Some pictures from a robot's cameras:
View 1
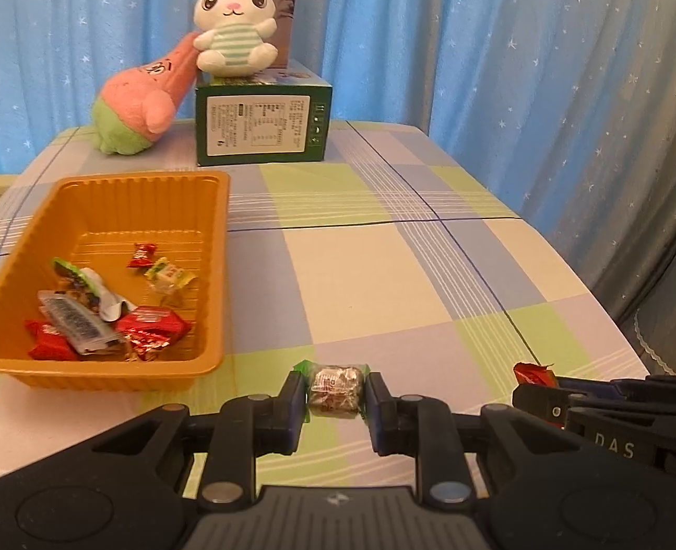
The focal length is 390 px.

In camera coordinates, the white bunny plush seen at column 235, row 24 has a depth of forty-seven centimetres.
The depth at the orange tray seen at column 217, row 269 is thirty centimetres.
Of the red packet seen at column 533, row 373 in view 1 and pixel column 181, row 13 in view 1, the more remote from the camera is pixel column 181, row 13 in view 1.
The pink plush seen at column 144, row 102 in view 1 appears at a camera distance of fifty-one centimetres.
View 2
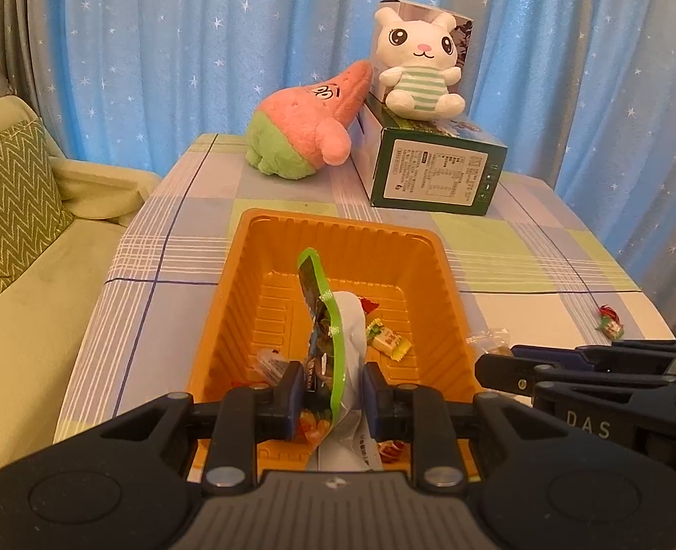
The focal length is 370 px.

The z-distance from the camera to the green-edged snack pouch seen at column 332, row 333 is thirteen centimetres.
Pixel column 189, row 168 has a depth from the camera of fifty-eight centimetres.
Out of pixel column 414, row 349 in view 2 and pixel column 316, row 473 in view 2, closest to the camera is pixel column 316, row 473 in view 2.
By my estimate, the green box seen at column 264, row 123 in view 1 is fifty-five centimetres from the camera.
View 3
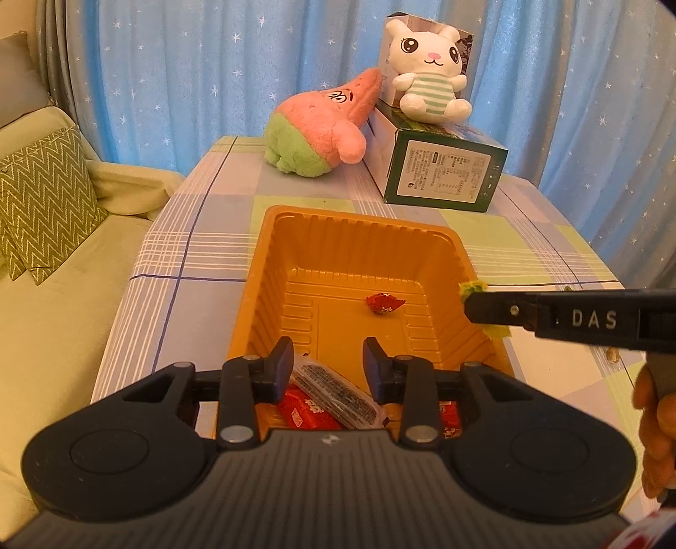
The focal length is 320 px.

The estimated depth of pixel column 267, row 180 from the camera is fifty centimetres.
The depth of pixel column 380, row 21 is fifty-nine centimetres.
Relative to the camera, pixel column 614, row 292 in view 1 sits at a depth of one hundred twenty-one centimetres.
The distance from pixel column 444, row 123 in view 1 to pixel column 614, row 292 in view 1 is ninety-four centimetres.
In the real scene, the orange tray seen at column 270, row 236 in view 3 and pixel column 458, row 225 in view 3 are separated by thirty-two centimetres, point to point.
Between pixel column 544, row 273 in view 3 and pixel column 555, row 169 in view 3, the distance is fifty-six centimetres.
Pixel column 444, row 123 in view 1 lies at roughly ninety-three centimetres from the camera.
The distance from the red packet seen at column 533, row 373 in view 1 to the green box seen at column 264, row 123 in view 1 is fifty centimetres.
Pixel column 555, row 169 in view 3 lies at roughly seventy-five centimetres from the camera.
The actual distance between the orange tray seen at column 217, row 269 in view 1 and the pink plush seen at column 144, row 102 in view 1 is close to forty centimetres.
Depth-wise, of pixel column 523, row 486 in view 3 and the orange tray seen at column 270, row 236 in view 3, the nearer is pixel column 523, row 486 in view 3.
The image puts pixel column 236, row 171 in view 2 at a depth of fifty-nine centimetres.
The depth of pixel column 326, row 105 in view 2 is fifty-six centimetres.
